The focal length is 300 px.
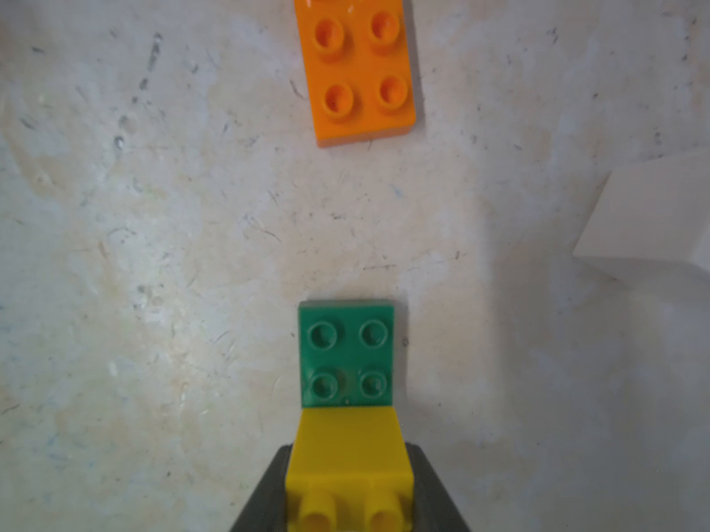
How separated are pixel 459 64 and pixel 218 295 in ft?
0.360

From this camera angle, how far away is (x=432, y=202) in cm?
10.6

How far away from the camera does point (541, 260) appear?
0.111 metres

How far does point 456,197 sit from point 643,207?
54 mm

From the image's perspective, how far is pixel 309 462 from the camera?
0.238 feet

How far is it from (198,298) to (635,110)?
0.166 meters

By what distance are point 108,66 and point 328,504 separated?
133 mm

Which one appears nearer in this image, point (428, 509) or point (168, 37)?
point (428, 509)

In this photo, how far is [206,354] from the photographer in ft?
0.347

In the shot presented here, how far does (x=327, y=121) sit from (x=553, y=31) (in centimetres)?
8.3

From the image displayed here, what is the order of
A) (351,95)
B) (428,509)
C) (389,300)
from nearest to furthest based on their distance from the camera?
(428,509) < (351,95) < (389,300)

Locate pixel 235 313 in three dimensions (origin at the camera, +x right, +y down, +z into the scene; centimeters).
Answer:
(-4.3, 1.6, 10.5)

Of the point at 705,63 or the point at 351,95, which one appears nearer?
the point at 351,95

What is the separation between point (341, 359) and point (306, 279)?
2.9 centimetres

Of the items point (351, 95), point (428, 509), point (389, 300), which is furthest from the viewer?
point (389, 300)

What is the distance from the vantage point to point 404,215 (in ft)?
0.346

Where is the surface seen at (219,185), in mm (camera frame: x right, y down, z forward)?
(-46, -25, 101)

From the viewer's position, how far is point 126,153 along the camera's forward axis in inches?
3.84

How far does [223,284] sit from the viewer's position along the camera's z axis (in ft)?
0.341

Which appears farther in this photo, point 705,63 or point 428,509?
point 705,63

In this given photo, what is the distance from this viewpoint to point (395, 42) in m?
0.087

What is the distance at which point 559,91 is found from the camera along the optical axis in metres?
0.106

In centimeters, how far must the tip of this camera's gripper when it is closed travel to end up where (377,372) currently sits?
2.4

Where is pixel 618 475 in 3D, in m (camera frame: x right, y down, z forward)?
(0.111, 0.082, 0.123)

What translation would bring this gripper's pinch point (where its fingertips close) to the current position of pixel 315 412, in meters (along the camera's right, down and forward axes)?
(-0.012, -0.011, 0.000)

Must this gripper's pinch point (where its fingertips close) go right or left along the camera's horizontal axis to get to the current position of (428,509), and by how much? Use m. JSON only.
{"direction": "right", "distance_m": 0.017}

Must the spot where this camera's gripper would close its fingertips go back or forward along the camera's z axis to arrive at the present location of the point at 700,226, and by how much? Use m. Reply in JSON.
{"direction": "back", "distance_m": 0.017}
